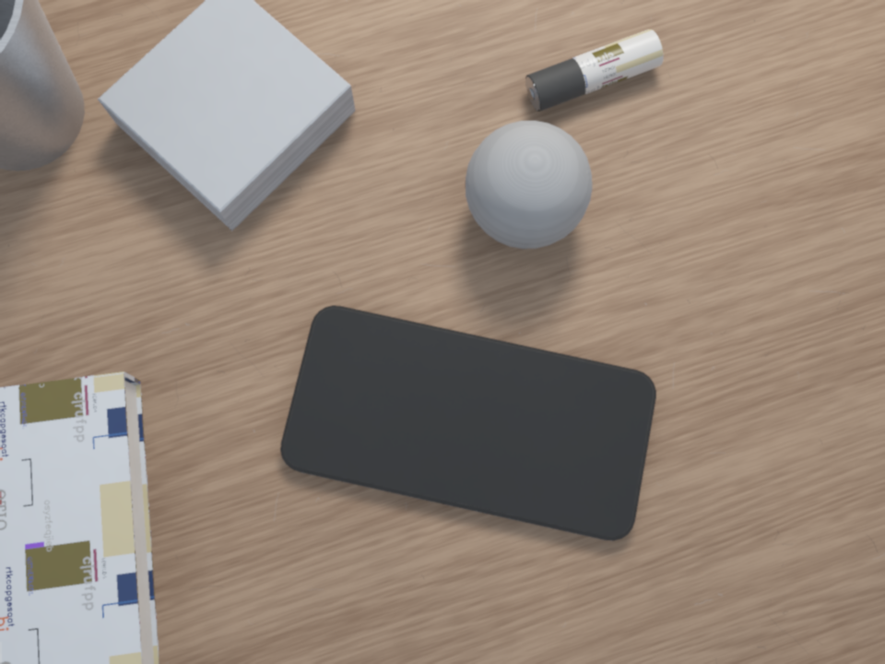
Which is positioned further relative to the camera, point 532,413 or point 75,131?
point 75,131

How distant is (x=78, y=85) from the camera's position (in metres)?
0.460

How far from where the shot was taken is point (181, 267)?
44.1cm

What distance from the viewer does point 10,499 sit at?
0.393m

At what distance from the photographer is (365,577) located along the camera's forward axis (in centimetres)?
41.2

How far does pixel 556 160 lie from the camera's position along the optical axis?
0.396 meters

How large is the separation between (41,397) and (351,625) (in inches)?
6.53

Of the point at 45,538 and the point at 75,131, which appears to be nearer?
the point at 45,538

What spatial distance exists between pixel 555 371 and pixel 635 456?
0.169 ft

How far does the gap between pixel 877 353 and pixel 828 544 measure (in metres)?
0.091

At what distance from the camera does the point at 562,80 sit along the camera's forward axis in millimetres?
444

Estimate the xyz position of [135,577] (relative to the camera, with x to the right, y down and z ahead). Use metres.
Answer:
(-0.127, 0.101, 0.387)

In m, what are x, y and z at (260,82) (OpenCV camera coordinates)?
(-0.084, -0.115, 0.432)

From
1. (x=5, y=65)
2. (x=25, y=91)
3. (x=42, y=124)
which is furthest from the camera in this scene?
(x=42, y=124)

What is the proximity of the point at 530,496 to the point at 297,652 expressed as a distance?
0.397 feet

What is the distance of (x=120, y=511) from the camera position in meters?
0.393

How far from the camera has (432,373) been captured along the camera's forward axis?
0.423m
